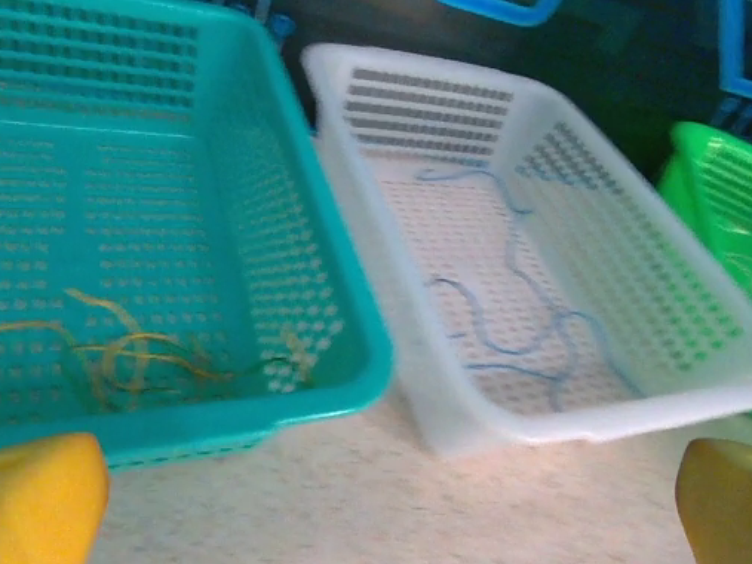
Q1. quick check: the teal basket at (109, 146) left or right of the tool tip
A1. left

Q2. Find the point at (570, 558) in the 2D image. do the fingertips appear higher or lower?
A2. higher

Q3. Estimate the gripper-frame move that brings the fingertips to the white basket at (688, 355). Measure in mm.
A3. 216 mm to the right, 178 mm down, 273 mm forward

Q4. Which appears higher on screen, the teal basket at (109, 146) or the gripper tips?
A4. the teal basket at (109, 146)

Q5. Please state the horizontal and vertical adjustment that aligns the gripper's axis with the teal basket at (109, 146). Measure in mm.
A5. 215 mm to the left, 51 mm down

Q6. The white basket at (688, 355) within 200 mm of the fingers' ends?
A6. no

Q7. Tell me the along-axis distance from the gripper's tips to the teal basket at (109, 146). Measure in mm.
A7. ~357 mm

